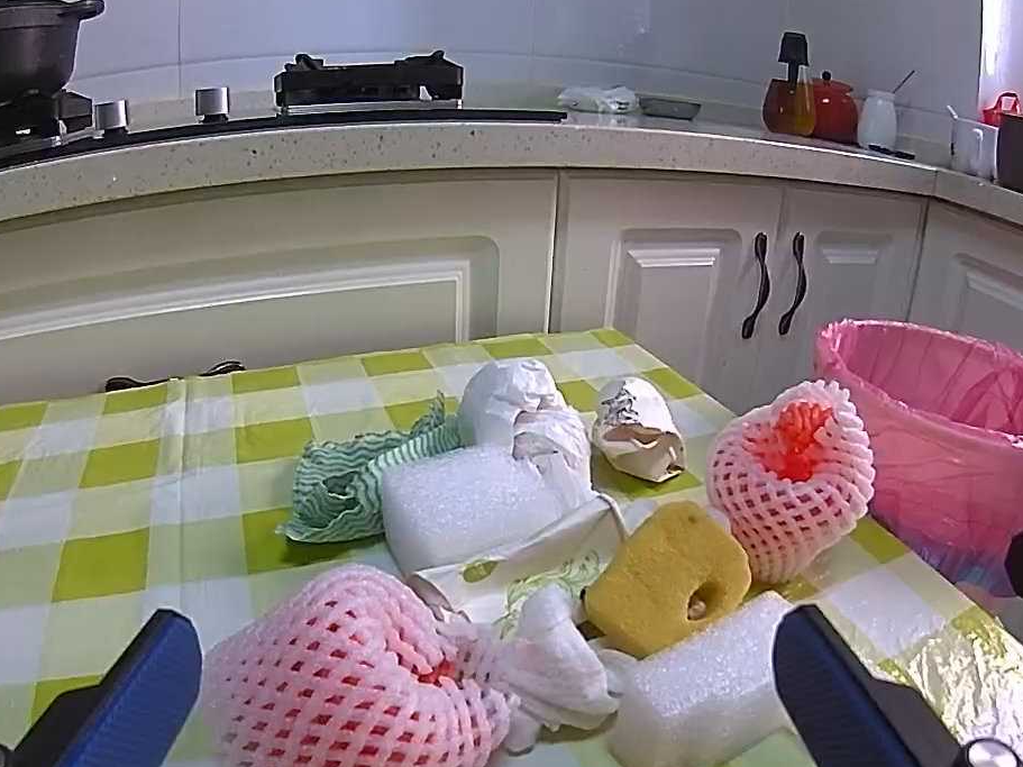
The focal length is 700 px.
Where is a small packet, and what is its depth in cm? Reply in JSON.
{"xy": [637, 436], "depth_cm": 40.2}
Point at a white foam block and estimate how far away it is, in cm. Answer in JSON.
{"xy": [700, 700], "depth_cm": 21.8}
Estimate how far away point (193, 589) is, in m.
0.33
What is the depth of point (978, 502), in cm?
35.4
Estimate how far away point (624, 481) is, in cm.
43.6
